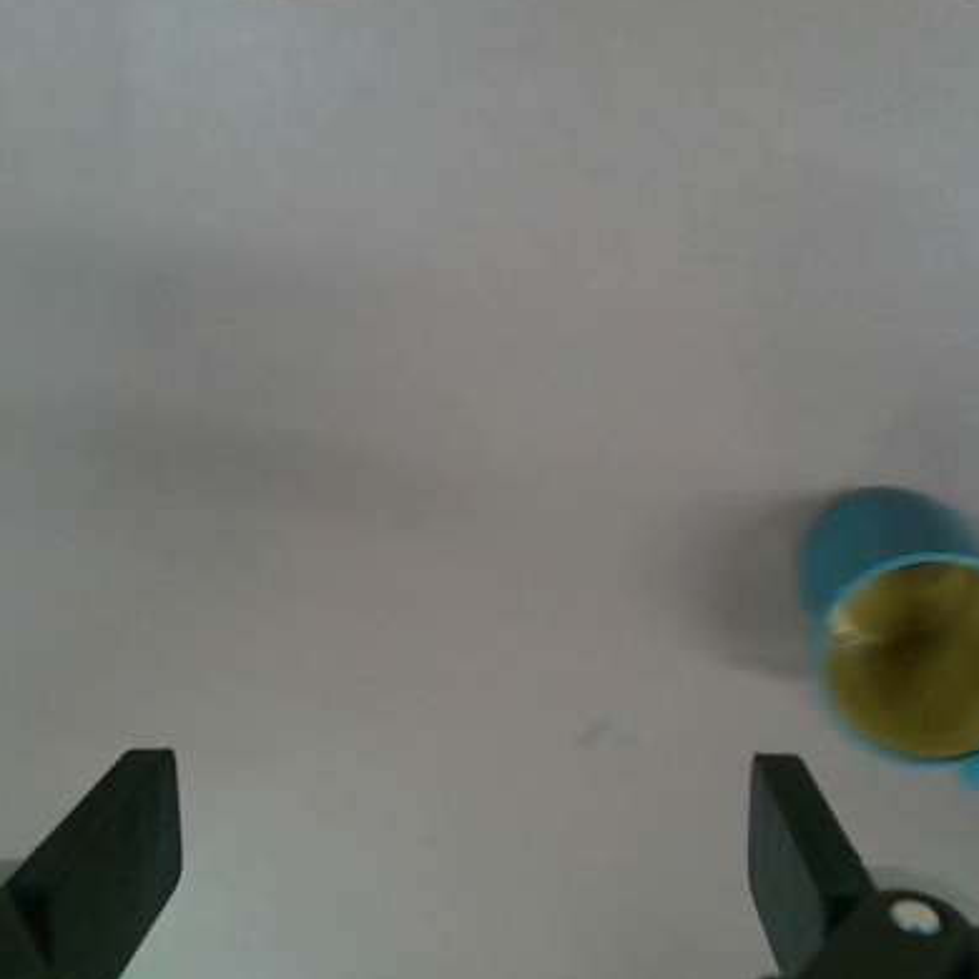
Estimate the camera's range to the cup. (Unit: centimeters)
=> 41.2 cm
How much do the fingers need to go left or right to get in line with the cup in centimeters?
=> right 18.3 cm
